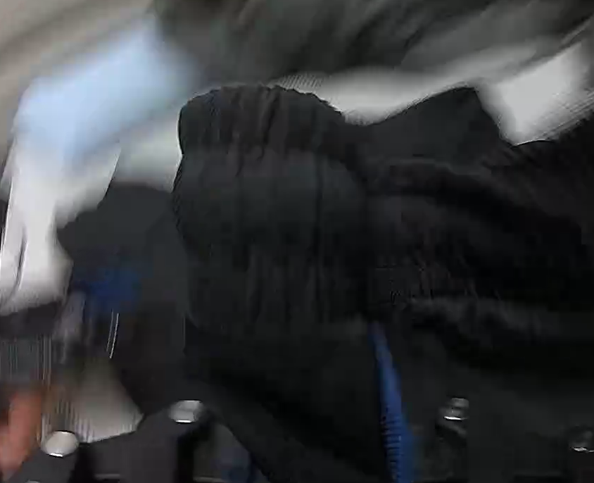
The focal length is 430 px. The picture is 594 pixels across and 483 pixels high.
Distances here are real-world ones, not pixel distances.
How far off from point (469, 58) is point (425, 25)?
0.278 ft

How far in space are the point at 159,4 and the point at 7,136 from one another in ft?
1.88

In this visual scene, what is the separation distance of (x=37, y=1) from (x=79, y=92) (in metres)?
0.46

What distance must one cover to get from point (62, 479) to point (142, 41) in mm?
888

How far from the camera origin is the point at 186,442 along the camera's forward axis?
0.252ft

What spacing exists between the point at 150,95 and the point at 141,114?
1.74 inches

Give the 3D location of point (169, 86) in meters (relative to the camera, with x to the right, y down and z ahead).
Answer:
(-0.255, -0.302, 0.778)

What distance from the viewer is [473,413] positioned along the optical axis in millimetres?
79

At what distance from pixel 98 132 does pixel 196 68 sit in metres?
0.23

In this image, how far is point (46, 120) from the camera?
0.72 meters

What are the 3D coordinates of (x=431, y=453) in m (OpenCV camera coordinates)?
(0.026, 0.041, 0.073)

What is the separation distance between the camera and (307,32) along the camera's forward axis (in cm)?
61.8

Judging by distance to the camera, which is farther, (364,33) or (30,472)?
(364,33)

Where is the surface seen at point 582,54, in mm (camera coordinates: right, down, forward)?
(398, -255, 455)

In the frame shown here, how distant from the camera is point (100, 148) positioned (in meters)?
0.73

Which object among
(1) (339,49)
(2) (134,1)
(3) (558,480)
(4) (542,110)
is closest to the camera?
(3) (558,480)

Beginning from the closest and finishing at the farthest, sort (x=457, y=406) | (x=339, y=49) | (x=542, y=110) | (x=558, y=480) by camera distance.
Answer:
1. (x=558, y=480)
2. (x=457, y=406)
3. (x=542, y=110)
4. (x=339, y=49)

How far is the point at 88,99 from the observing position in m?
0.73

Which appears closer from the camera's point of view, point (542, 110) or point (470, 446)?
point (470, 446)

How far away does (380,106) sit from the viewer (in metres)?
0.57

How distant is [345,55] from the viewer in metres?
0.63

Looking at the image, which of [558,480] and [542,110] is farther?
[542,110]

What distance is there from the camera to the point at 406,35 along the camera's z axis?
0.57 m
